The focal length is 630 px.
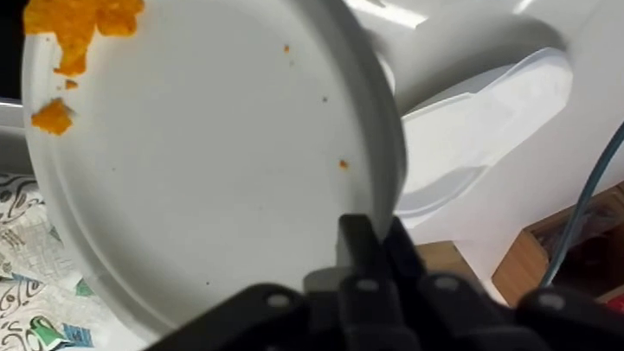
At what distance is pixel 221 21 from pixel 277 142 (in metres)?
0.04

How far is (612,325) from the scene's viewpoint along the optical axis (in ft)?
0.39

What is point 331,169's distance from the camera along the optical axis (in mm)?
170

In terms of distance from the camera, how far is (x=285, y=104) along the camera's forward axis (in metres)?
0.17

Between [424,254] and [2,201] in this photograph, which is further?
[424,254]

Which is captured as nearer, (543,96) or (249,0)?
(249,0)

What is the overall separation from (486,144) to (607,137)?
0.880ft

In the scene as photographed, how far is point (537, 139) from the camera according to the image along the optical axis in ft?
2.36

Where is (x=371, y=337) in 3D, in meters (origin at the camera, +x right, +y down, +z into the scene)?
(0.009, 0.026, 0.102)

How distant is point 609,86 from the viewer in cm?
69.2

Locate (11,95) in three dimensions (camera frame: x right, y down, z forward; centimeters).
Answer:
(-16.2, -4.3, 32.9)

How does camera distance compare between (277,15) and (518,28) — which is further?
(518,28)

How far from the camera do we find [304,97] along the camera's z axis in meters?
0.17

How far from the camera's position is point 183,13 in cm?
17.5

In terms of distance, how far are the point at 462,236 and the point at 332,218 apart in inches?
29.01

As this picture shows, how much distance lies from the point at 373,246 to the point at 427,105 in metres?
0.38

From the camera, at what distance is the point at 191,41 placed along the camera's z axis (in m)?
0.18

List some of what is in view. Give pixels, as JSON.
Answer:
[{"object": "plate", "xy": [214, 138]}]
